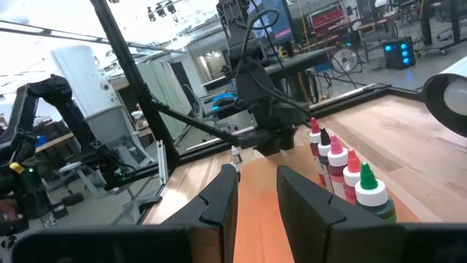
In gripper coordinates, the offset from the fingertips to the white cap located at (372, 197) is 119 millimeters to the right, 79 millimeters down and 91 millimeters forward.
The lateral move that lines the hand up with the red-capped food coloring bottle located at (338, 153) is 124 millimeters to the right.
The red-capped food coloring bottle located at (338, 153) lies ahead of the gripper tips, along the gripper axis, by 185 millimeters.
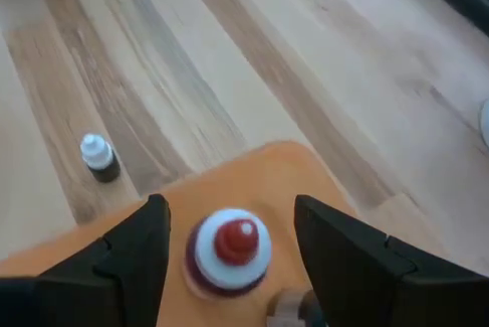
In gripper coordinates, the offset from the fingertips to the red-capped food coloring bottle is 1 millimeter to the left, 17 millimeters down and 0 millimeters back.
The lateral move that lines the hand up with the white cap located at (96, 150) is 73 millimeters to the left.
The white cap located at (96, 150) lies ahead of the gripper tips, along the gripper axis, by 84 millimeters.
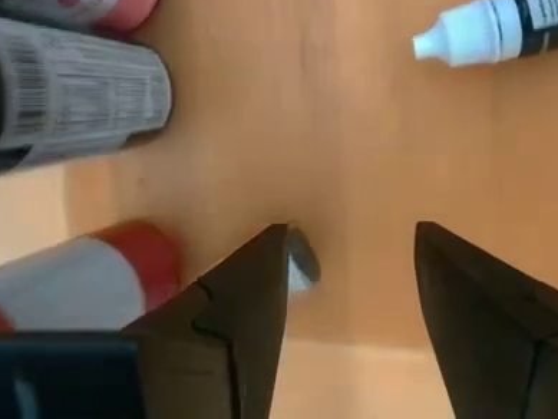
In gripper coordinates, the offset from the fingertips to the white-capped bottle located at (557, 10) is 47 millimeters to the right, 52 millimeters up and 19 millimeters forward.
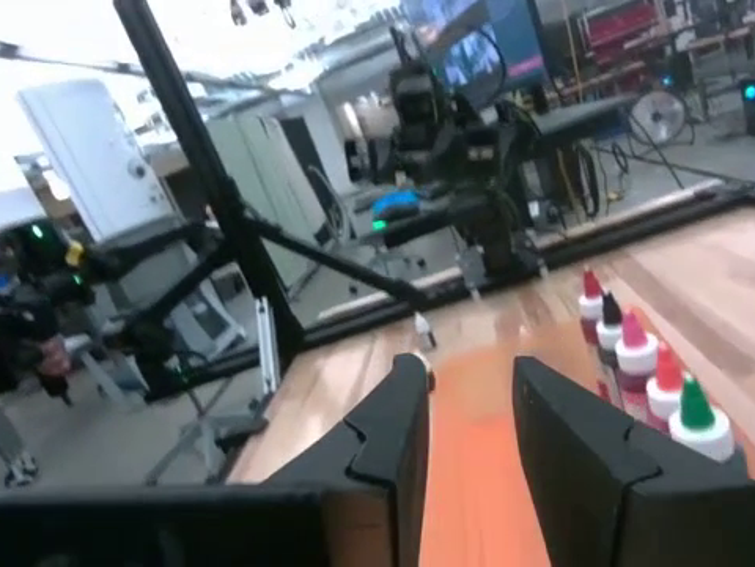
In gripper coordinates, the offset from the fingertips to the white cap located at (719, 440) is 126 millimeters to the right, 92 millimeters down and 99 millimeters forward.
